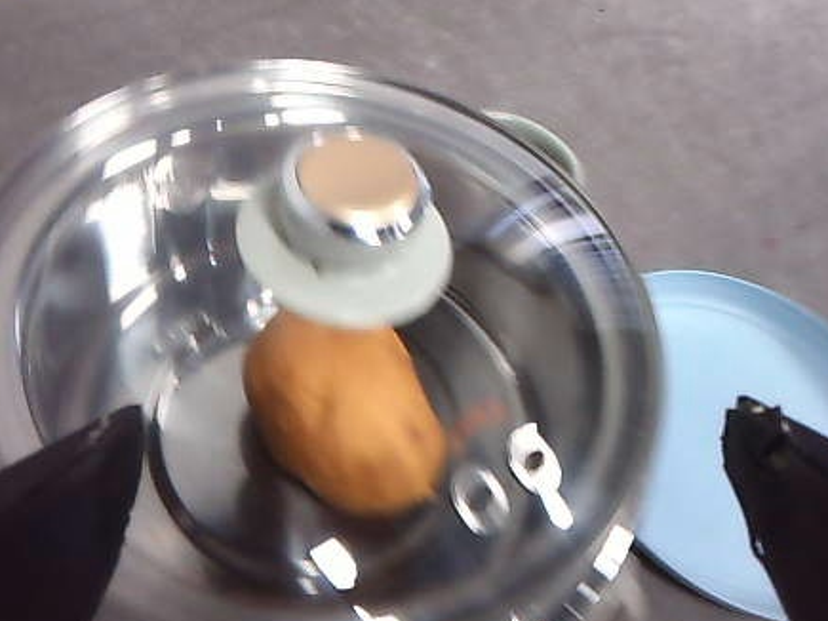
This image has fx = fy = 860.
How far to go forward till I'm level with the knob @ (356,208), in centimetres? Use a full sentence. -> The fingertips would draw level with the knob @ (356,208) after a forward move of 13.6 cm.
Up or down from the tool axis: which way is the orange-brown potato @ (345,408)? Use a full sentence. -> For pointing at the orange-brown potato @ (345,408), the required vertical shift in the end effector's frame is down.
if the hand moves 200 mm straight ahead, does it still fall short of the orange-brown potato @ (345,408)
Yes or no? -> no
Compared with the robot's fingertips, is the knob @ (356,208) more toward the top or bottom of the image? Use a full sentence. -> The knob @ (356,208) is nearer the top of the image than the robot's fingertips.
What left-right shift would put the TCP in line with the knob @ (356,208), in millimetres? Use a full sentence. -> The left/right displacement of the knob @ (356,208) relative to the tool tip is 25 mm left.
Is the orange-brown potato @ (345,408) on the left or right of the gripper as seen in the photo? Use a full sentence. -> Horizontally, the orange-brown potato @ (345,408) is offset from the gripper to the left.
